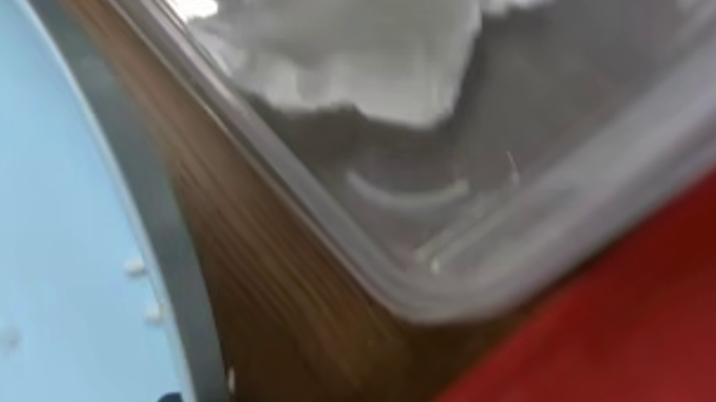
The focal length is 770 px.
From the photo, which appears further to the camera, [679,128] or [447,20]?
[679,128]

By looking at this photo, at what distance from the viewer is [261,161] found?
0.259 meters

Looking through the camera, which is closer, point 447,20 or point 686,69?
point 447,20

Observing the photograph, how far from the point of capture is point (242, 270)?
256 mm

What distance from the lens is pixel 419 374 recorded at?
25.3cm

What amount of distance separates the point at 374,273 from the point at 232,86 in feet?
0.258

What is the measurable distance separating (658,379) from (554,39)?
0.362 feet

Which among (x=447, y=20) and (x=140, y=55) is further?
(x=140, y=55)

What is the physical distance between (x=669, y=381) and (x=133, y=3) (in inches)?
8.39

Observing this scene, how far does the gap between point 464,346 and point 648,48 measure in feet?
0.366

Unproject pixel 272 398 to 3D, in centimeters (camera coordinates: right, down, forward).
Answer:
(-2.8, 6.4, 25.1)

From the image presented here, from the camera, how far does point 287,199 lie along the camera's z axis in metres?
0.259

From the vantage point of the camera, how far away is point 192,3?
26.3 centimetres

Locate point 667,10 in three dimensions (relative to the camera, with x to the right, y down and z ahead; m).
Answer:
(0.098, -0.062, 0.264)

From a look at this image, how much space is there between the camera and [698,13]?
0.264 m

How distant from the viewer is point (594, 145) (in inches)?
10.14

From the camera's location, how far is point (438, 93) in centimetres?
23.6

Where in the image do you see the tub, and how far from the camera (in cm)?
(643,112), 25.8 cm
